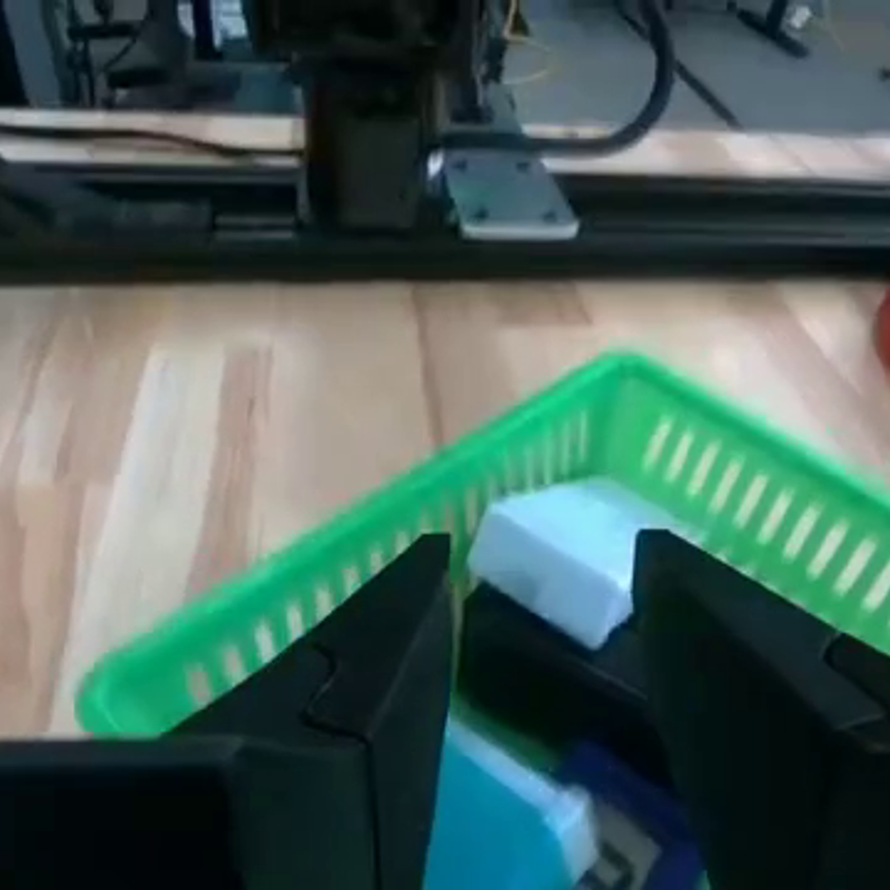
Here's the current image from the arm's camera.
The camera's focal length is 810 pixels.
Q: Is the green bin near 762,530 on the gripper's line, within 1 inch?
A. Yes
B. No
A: B
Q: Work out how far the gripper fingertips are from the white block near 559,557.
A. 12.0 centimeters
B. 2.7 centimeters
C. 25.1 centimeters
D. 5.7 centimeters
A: D
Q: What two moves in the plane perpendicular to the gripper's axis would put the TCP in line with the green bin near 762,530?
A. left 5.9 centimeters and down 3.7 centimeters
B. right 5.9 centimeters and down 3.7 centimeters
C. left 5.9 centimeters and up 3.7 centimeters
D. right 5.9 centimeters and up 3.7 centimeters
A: B
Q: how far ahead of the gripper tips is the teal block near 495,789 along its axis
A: 1.2 centimeters
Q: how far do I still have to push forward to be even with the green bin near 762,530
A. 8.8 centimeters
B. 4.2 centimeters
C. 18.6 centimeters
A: A
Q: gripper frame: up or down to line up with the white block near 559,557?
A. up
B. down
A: B
